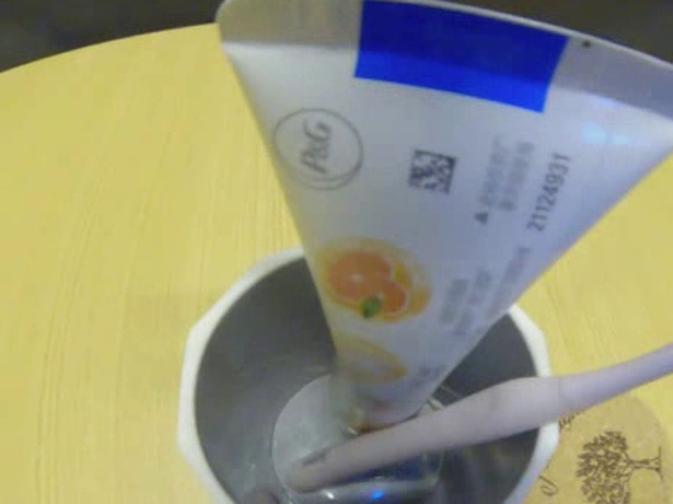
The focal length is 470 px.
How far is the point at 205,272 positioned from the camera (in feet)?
0.803

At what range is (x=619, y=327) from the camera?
23.2 centimetres

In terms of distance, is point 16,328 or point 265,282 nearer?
point 265,282

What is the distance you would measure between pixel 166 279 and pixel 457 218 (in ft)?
0.710

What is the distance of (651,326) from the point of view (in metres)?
0.234

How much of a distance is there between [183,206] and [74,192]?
0.091 meters

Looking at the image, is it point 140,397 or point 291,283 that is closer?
point 291,283

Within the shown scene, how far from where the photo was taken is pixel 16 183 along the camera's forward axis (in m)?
0.300

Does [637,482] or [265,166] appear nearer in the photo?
[637,482]

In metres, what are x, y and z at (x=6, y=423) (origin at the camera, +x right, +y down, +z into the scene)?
(-0.179, 0.089, 0.187)

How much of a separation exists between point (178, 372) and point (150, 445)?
42 mm

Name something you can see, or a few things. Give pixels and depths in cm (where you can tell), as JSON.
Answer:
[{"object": "round cork coaster", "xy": [605, 488], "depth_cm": 16.9}, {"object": "white plastic cup", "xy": [256, 503]}, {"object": "white toothpaste tube", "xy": [444, 182], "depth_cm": 5.1}, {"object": "yellow wooden desk", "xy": [23, 372], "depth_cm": 20.5}]

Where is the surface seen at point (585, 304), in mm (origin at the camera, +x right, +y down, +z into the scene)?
(143, 28, 241)

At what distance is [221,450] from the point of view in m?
0.094

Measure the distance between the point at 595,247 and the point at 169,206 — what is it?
0.880 ft

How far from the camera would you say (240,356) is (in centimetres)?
10.7

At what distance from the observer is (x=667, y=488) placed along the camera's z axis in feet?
0.551

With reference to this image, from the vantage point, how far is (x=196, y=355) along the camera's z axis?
9.1 cm
